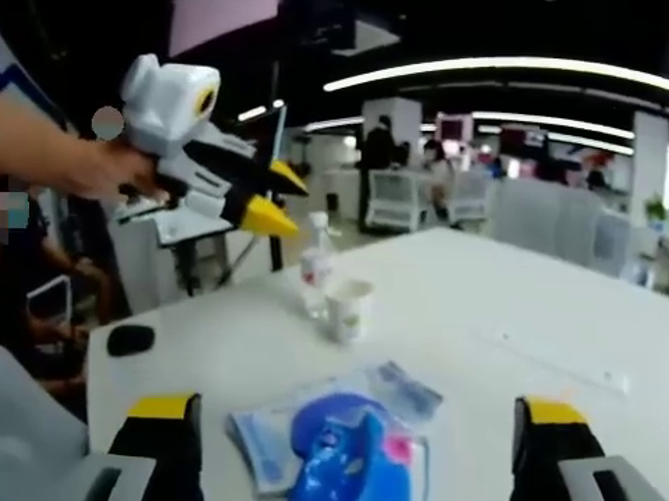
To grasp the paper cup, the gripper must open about 2.5 in.
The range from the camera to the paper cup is 17.5 in.
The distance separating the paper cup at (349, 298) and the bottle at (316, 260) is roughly 3.2 in.
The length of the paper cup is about 3.8 in.
